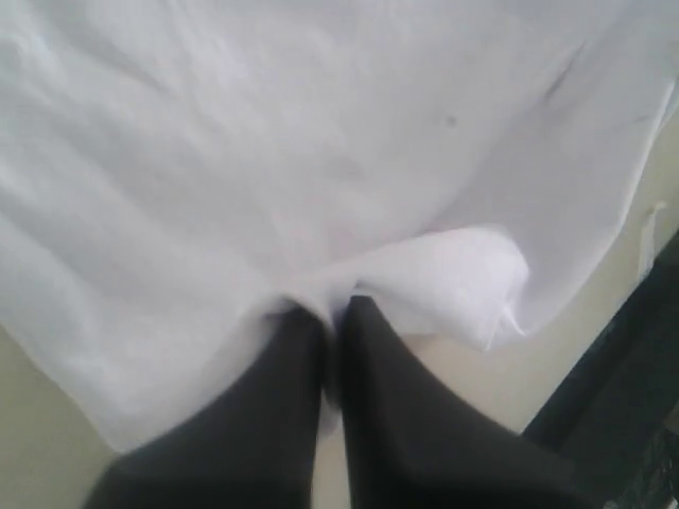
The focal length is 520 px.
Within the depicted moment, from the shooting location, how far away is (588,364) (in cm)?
38.0

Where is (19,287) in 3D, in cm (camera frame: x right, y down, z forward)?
(-9.4, 1.7, 15.7)

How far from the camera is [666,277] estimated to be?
0.41m

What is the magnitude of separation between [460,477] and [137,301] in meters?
0.15

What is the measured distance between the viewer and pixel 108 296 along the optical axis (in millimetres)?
175

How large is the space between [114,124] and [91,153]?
0.01 metres

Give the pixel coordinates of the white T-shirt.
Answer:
(318, 160)

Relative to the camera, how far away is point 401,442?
6.8cm

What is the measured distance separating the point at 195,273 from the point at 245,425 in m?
0.12

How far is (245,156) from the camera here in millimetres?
193

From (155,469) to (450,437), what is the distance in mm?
37

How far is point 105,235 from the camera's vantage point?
0.17m

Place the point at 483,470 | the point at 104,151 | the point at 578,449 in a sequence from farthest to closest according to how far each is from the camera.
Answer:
1. the point at 578,449
2. the point at 104,151
3. the point at 483,470

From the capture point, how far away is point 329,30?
7.87 inches

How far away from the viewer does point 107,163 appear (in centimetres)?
16.8

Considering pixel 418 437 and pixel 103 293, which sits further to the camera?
pixel 103 293

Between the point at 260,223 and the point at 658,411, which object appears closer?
the point at 260,223

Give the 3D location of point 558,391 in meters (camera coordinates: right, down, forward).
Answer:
(0.153, 0.111, 0.364)
